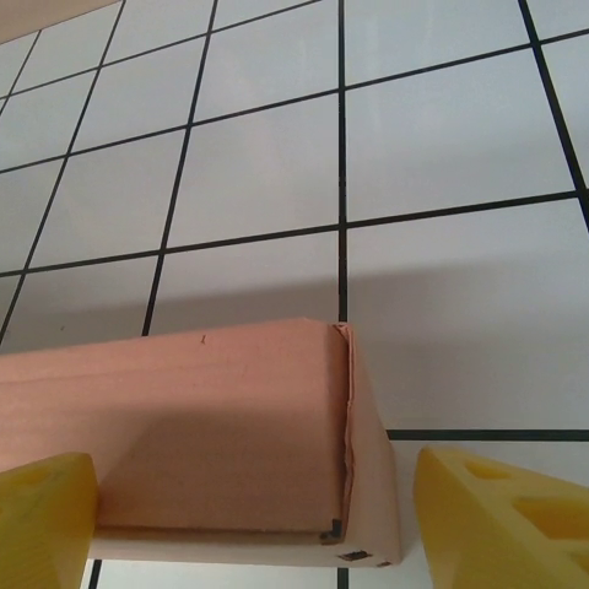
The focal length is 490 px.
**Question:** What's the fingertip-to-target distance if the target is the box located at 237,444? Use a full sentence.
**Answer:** Distance from the claw tips to the box located at 237,444 is estimated at 0.8 centimeters.

